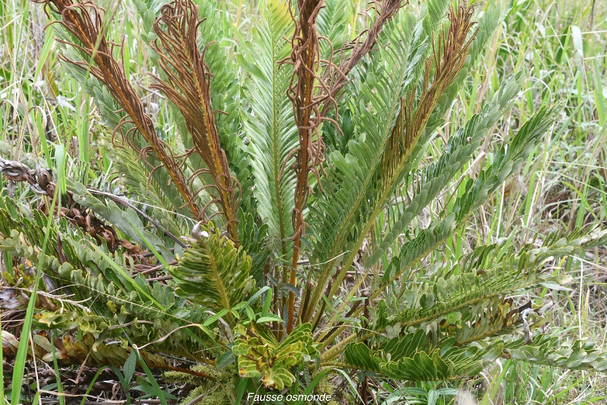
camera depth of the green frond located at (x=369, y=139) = 1.6 m
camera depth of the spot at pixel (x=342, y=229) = 1.7 m
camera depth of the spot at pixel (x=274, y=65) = 1.7 m
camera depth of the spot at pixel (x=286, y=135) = 1.7 m
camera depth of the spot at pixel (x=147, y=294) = 1.5 m
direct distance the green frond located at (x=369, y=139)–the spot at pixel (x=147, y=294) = 0.5 m
